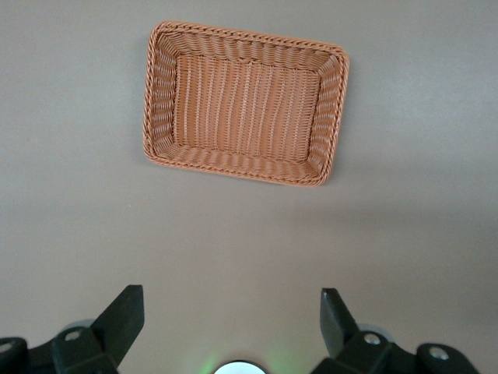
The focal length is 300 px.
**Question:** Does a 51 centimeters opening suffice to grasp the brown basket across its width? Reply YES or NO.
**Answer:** YES

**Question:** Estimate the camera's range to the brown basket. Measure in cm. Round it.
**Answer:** Roughly 58 centimeters from the viewpoint.

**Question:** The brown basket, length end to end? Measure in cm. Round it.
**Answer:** 34 centimeters, roughly.

